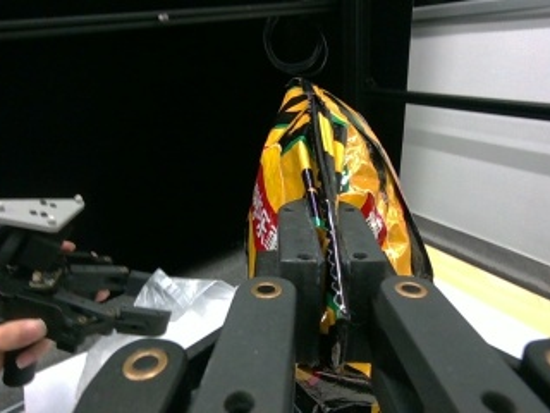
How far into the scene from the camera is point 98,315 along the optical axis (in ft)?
0.930

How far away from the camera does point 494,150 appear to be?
4.467 feet

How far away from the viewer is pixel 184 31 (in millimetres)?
1156

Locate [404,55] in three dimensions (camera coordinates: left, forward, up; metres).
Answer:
(-0.455, 1.293, 0.527)

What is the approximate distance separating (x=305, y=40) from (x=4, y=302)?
1373mm

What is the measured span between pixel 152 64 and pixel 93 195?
1.438 ft

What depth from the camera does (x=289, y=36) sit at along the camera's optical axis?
137.6 centimetres

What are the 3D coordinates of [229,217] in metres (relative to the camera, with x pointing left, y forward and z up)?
(0.178, 1.469, -0.044)

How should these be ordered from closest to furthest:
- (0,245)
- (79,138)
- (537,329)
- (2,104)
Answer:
(0,245)
(537,329)
(2,104)
(79,138)

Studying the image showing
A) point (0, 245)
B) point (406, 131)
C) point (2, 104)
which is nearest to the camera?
point (0, 245)

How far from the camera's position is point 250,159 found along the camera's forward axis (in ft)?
4.703

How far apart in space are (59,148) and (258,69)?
2.287 ft

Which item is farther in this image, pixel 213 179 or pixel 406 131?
pixel 406 131

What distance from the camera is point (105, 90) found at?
1.084m

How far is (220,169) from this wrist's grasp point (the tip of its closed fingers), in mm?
1291

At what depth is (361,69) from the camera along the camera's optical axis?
4.549 feet

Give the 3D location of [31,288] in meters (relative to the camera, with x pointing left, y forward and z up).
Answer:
(0.180, 0.279, -0.061)

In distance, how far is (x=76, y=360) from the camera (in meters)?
0.445

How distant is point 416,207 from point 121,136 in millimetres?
1299

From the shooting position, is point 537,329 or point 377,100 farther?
point 377,100

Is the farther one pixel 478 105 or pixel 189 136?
pixel 189 136

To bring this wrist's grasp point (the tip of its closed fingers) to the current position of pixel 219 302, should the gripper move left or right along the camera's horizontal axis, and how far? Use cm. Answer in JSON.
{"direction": "left", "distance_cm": 6.1}

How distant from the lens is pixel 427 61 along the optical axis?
1.437 metres

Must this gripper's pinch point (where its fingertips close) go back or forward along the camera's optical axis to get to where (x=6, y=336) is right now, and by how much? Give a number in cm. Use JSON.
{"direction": "forward", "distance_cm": 15.8}

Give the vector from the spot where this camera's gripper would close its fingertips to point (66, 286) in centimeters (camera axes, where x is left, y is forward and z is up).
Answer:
(18.8, 20.7, -6.1)

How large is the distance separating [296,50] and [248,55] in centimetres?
21.4

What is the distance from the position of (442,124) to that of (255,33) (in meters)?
0.820
